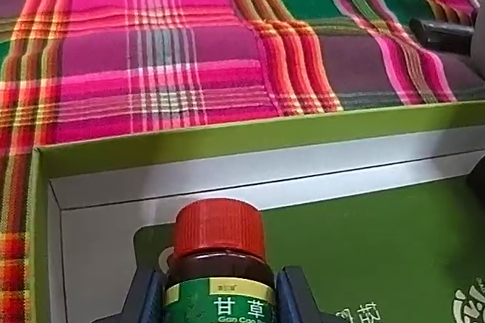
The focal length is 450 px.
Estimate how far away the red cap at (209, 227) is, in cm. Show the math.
Real span ≈ 2.5 cm
Edges: (175, 227), (263, 229)
Span in pixels = √((263 - 175)² + (229 - 227)²) = 88 px
Depth = focal length × real span / span in pixels = 450 × 2.5 / 88 = 12.8 cm
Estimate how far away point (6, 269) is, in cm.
13.9
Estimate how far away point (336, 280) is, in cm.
14.6
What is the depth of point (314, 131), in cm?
15.1
